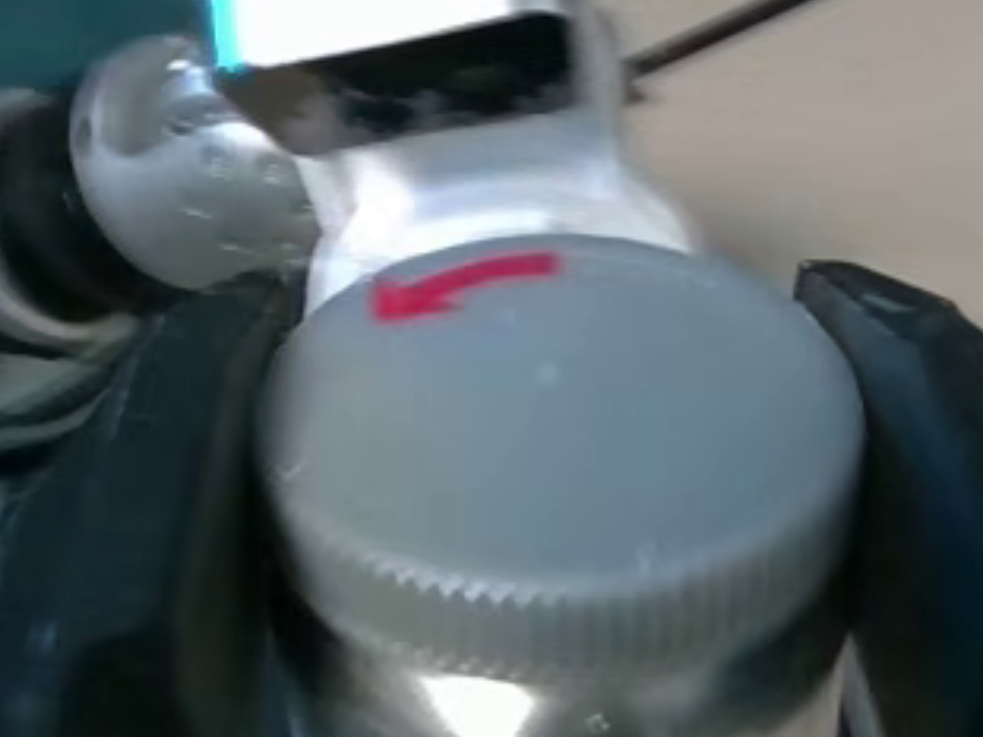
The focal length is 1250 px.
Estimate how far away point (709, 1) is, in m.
0.573
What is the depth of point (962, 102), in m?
0.461
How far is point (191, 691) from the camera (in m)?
0.084
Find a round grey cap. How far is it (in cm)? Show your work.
Location: (561, 457)
Opposite edges: (263, 458), (858, 458)
Apparent span = 858 − 263 = 595 px
Real span ≈ 4.9 cm
Depth = focal length × real span ÷ apparent span = 1250 × 4.9 ÷ 595 = 10.3 cm
